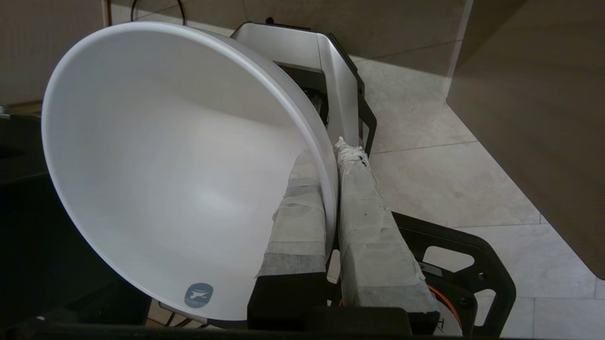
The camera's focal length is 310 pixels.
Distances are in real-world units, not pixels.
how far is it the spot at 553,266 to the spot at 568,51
~113.0 centimeters.

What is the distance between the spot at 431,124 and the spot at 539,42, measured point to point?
~64.3 centimeters.

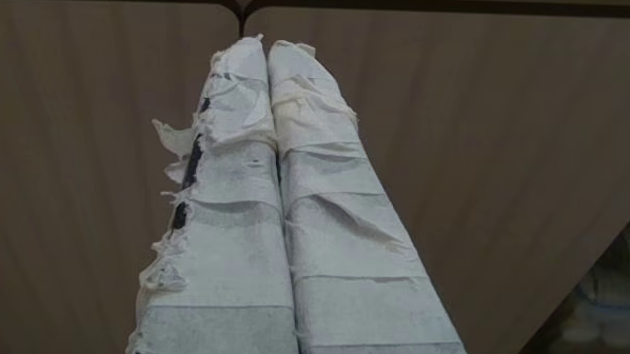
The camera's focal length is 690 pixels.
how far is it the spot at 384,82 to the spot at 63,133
~30.6 centimeters.

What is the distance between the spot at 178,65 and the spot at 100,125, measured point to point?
~11.8 centimeters.

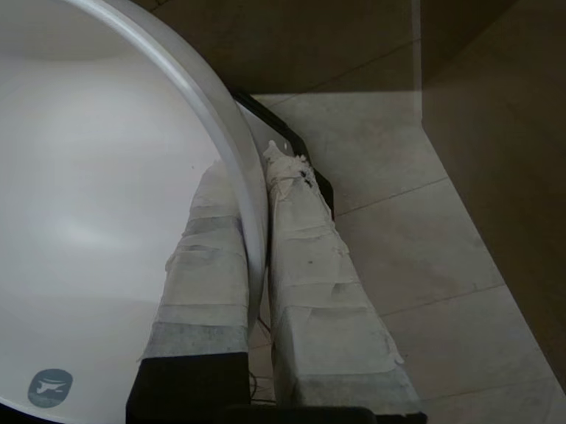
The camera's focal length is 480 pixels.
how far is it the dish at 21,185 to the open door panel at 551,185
~40.9 centimeters.

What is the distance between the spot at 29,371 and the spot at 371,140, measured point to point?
~110.6 centimeters.

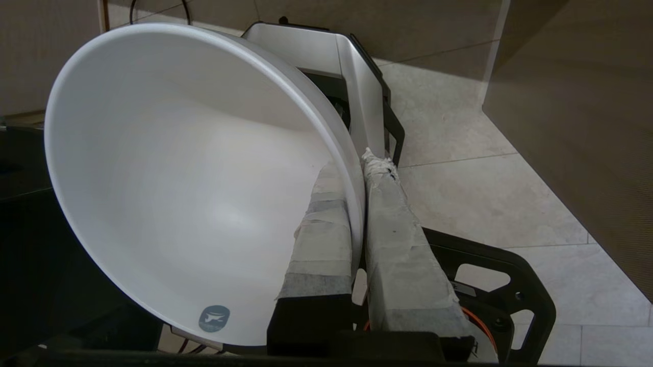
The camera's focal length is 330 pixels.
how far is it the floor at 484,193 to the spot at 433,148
~22.8 centimeters.

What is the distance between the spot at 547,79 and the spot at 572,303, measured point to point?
~100.9 centimeters.

